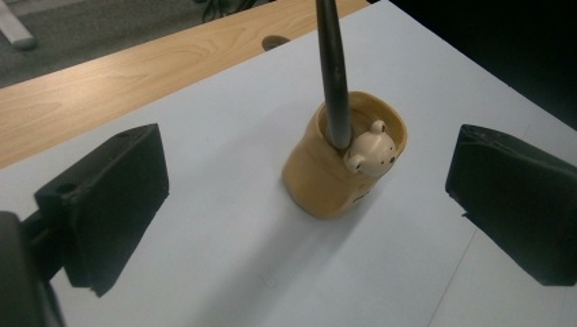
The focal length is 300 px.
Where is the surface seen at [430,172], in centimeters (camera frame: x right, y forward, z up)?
(15.2, 31.5, -0.9)

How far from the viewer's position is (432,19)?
1.939ft

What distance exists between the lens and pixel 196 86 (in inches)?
11.70

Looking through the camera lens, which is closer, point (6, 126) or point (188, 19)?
point (6, 126)

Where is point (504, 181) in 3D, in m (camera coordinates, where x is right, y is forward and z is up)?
(0.052, 0.071, -0.004)

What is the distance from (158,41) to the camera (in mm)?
344

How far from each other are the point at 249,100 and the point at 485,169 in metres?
0.26

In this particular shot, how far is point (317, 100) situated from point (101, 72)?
0.745ft

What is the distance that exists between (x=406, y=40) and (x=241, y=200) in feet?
1.22

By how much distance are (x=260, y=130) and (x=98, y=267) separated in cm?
23.4

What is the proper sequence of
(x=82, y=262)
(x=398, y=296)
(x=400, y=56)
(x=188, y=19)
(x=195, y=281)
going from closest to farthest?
1. (x=82, y=262)
2. (x=195, y=281)
3. (x=398, y=296)
4. (x=400, y=56)
5. (x=188, y=19)

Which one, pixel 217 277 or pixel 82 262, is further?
pixel 217 277

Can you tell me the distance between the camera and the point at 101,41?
3.573 feet

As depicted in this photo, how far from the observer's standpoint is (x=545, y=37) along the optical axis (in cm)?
53.8

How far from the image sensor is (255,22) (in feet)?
1.35

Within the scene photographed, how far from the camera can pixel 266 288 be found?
21.4cm

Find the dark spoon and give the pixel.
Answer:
[334, 75]

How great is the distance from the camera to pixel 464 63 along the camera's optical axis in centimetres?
45.7
